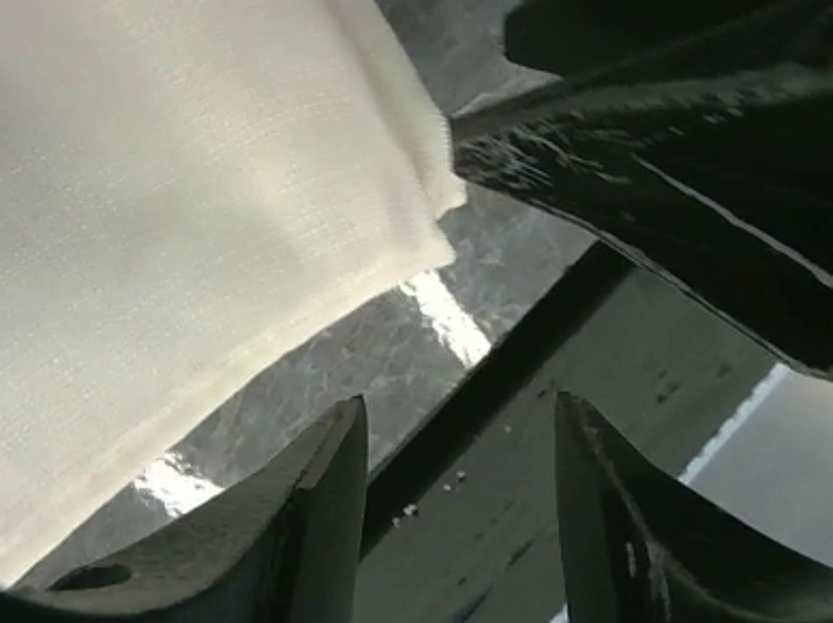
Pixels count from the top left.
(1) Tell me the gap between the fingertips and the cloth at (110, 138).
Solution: 8.4 centimeters
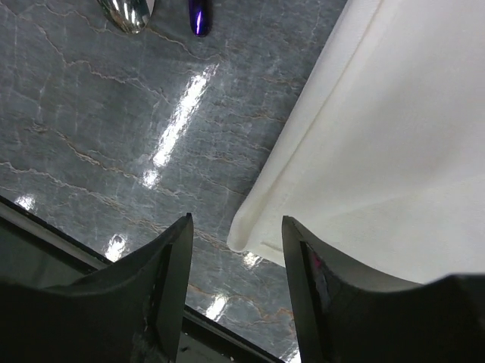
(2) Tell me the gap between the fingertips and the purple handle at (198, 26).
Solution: 11.3 centimeters
